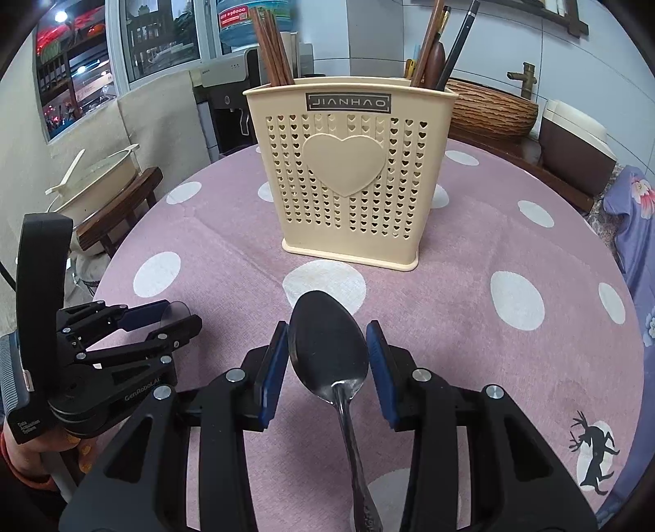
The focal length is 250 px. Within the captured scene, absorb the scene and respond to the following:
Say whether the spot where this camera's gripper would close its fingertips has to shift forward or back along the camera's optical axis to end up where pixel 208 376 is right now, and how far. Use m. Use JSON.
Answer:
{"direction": "forward", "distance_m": 0.030}

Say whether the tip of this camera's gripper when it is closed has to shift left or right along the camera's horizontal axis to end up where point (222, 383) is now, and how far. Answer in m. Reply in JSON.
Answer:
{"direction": "left", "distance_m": 0.036}

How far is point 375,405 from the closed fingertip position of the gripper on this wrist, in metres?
0.063

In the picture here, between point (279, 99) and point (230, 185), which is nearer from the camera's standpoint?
point (279, 99)

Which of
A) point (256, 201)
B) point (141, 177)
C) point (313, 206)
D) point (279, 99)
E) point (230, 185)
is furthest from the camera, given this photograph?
point (141, 177)

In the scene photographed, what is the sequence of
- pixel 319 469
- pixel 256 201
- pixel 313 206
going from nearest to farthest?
pixel 319 469 < pixel 313 206 < pixel 256 201

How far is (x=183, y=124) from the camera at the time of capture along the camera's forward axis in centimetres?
74.1

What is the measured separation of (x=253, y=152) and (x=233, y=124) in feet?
1.754

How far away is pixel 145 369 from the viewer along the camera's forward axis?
102 mm

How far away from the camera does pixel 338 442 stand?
0.414 ft

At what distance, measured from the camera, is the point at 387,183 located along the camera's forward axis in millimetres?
165

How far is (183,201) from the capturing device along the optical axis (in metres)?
0.342

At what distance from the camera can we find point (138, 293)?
0.714 ft

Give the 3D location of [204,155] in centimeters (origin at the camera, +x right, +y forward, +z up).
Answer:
(-51.3, 88.4, 45.2)

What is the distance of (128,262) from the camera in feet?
0.836

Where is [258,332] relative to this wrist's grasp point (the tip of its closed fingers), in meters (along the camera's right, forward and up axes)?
(-0.056, 0.056, -0.016)

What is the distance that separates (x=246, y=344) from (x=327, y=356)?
90mm

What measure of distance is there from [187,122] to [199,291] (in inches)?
35.00

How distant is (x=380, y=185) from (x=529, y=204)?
1.019 feet

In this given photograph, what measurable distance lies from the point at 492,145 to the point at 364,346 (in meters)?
0.626

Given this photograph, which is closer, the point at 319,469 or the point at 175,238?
the point at 319,469

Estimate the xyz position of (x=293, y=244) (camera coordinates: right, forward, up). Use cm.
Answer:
(-3.4, 24.1, 1.9)

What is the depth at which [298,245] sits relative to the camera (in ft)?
0.786

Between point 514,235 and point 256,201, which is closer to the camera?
point 514,235

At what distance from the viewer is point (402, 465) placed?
11.1 centimetres

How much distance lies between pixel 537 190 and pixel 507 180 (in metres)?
0.071

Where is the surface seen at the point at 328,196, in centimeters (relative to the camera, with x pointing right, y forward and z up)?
(0.0, 18.7, 5.2)
